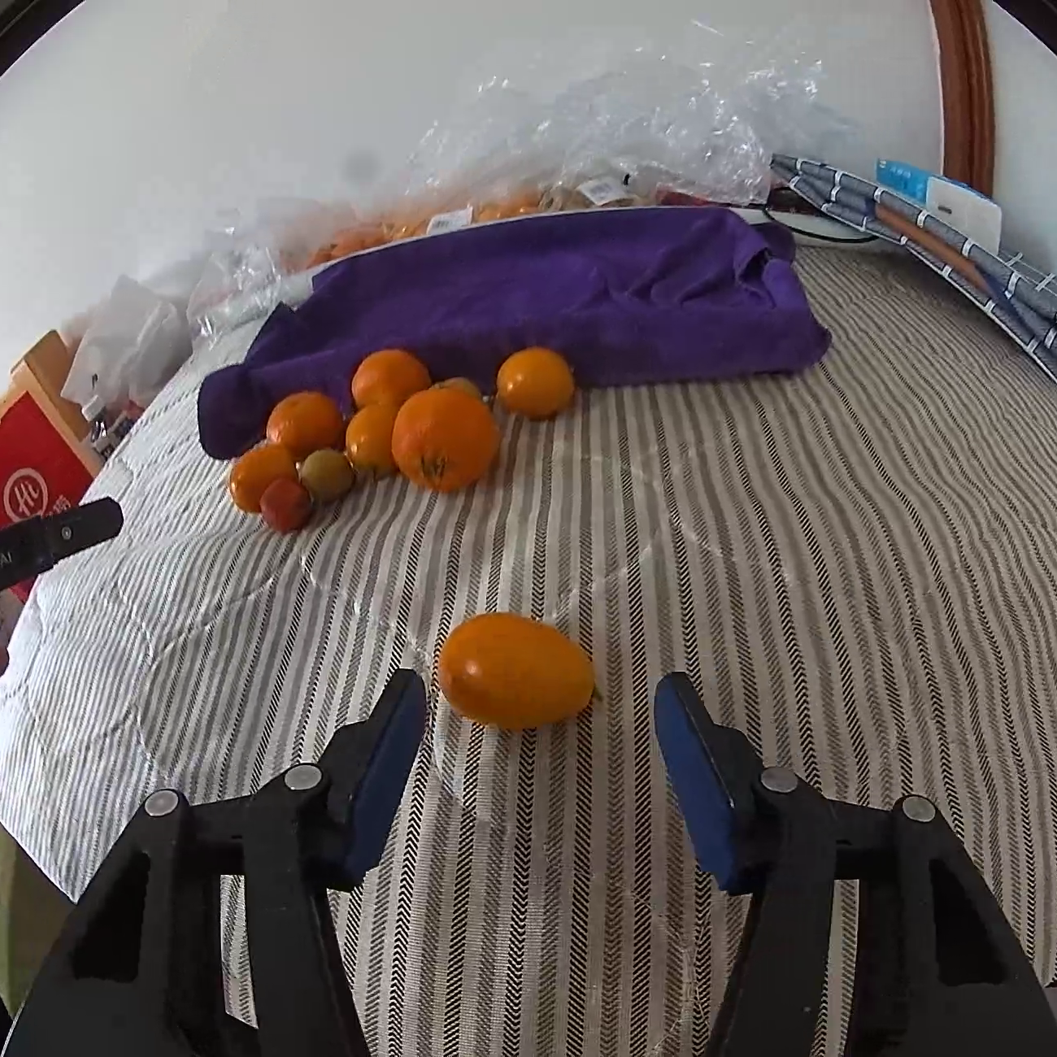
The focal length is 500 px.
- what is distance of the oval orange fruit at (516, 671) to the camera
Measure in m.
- 0.123 meters
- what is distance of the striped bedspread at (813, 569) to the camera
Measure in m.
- 0.150 meters
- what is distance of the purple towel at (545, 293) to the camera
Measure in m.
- 0.301 meters
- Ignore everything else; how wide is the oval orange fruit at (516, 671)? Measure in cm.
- 4.2 centimeters
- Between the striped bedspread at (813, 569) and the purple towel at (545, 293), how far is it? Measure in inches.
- 9.8 inches
